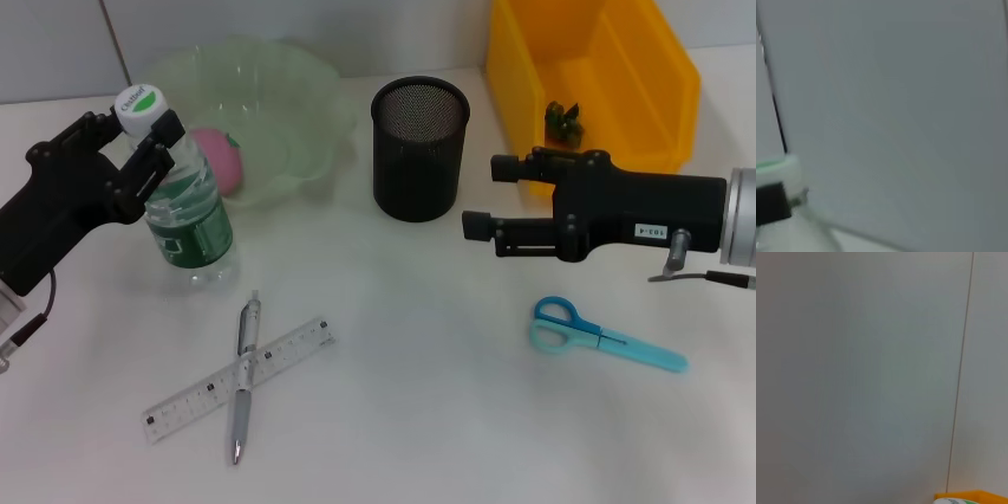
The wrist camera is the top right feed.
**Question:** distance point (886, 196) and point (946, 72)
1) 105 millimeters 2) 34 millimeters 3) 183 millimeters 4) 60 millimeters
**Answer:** 3) 183 millimeters

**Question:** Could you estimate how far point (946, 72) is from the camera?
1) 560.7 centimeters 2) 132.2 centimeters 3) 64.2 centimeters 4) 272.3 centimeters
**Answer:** 3) 64.2 centimeters

